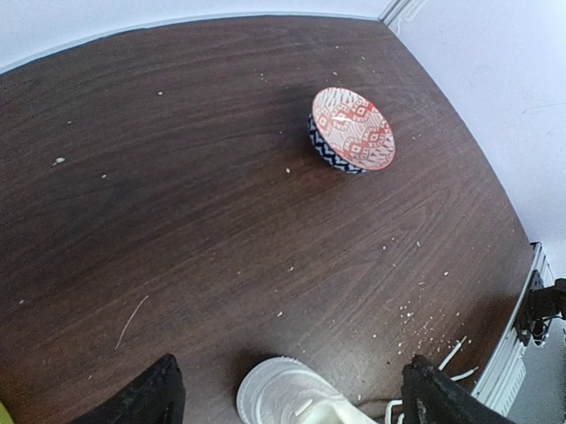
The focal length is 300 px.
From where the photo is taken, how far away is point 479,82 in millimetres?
569

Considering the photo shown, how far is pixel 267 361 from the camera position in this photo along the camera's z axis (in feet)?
0.803

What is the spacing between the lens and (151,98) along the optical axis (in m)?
0.299

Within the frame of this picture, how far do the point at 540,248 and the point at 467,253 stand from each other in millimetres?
394

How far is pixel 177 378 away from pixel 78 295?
0.185 meters

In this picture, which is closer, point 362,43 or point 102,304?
point 102,304

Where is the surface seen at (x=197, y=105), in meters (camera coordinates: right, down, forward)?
(-0.109, -0.135, 0.321)

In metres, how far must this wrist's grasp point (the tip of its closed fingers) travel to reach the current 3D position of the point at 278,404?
0.126

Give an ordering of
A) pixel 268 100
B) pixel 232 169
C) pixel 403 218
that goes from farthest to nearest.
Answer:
pixel 403 218 > pixel 268 100 > pixel 232 169

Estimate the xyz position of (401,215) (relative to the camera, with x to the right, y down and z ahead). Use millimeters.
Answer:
(151, -8, 391)

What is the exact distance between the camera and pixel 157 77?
31.2cm

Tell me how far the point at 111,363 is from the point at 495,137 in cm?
83.0

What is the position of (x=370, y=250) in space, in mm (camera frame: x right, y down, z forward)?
(96, 36, 349)

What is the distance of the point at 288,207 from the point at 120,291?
19.2 cm

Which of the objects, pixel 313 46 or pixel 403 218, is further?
pixel 313 46

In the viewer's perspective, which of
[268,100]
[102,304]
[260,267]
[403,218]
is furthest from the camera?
[403,218]

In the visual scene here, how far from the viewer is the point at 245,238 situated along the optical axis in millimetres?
291

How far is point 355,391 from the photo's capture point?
279 millimetres

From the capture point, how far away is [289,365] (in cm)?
23.4

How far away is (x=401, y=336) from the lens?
326 millimetres

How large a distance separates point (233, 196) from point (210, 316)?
12.2 centimetres

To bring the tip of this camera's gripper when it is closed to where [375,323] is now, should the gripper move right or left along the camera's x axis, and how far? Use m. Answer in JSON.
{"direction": "right", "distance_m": 0.096}

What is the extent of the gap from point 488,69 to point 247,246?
0.684m

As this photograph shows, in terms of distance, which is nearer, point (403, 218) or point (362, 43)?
point (403, 218)

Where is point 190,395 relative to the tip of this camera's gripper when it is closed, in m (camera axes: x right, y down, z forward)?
(-0.089, 0.099, 0.126)

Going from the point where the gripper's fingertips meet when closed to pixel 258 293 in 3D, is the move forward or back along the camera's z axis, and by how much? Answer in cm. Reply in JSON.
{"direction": "forward", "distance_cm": 18.4}

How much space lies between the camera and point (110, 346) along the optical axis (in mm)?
206
